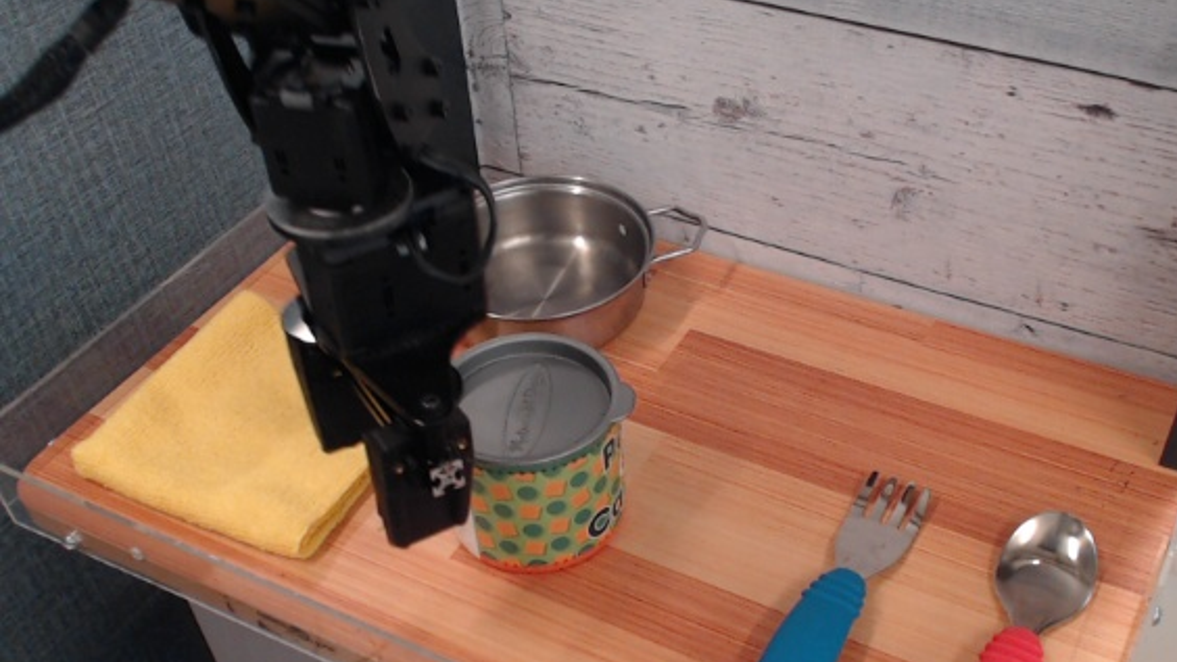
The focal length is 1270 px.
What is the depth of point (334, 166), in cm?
33.2
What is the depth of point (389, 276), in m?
0.360
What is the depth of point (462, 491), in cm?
39.5
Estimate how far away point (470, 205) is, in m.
0.361
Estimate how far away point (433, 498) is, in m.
0.395
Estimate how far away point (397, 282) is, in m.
0.363
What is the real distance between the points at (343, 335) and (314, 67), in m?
0.074
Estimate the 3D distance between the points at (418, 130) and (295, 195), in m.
0.037
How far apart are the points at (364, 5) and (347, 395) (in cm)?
15.9
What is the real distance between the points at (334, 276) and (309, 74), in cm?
5.4
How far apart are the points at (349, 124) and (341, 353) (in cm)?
7.4
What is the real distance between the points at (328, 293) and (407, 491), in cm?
6.2
